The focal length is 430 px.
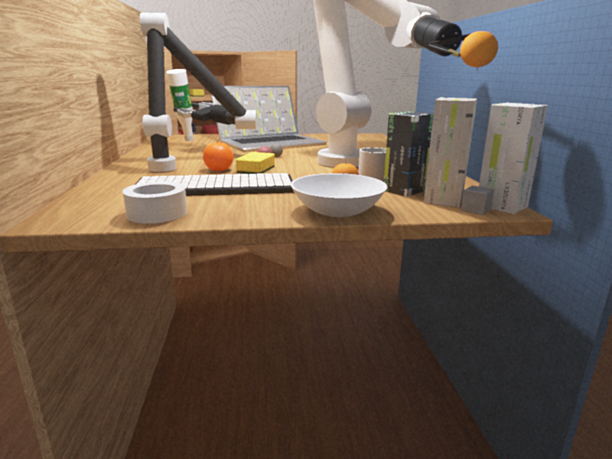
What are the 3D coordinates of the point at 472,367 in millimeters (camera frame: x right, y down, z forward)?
(552, 458, 1417)

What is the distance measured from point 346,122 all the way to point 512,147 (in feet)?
1.515

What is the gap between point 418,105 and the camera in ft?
5.997

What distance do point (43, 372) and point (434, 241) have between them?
4.470ft

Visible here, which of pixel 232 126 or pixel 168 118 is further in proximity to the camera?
pixel 232 126

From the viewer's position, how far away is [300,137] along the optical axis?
1.644 m

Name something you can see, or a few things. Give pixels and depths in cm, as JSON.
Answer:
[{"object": "bottle", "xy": [181, 99], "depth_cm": 140.6}, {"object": "bowl", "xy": [338, 189], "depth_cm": 89.1}, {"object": "box", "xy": [512, 154], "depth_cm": 79.5}]

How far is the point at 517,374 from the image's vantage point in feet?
3.818

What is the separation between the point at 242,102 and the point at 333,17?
61.4cm

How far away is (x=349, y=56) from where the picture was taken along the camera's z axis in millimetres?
1146

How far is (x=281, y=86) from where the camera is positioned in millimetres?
1718

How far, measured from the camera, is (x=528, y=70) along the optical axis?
1.076 m

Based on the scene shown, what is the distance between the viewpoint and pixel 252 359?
1.694m

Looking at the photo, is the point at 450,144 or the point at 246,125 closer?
the point at 450,144

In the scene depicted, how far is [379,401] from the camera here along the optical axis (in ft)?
4.884

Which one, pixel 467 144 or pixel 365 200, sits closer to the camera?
pixel 365 200

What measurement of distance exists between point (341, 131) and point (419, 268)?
91.0cm

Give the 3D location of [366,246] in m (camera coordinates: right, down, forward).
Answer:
(0.398, 0.113, 2.793)
